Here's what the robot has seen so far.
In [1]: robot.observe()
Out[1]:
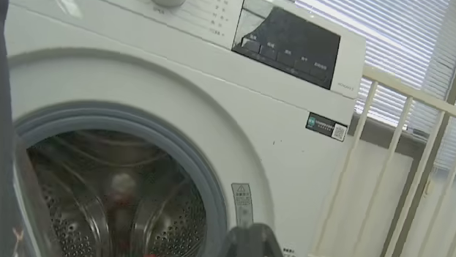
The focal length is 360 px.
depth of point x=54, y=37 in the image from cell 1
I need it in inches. Its depth is about 17.5 inches.
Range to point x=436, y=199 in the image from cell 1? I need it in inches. Depth: 58.8 inches.
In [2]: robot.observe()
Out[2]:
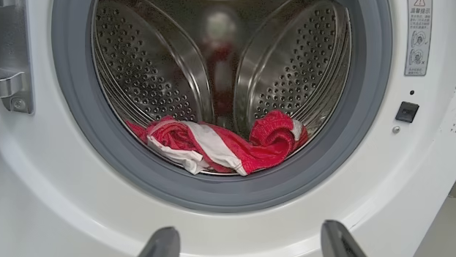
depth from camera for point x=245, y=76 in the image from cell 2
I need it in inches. That's 25.0 inches.
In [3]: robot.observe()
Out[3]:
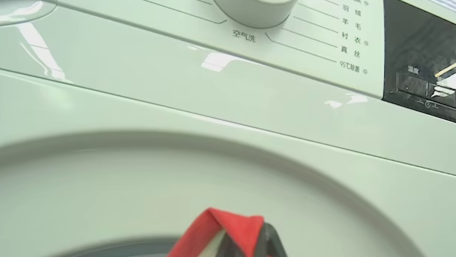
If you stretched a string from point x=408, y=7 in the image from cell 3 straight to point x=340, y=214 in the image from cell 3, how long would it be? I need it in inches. Approximately 6.8 inches.
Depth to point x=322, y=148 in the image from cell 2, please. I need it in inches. About 16.1 inches from the camera.
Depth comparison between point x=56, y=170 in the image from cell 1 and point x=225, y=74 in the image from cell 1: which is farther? Point x=56, y=170 in the image from cell 1 is deeper.
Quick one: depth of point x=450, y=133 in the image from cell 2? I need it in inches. Somewhere near 14.8 inches.
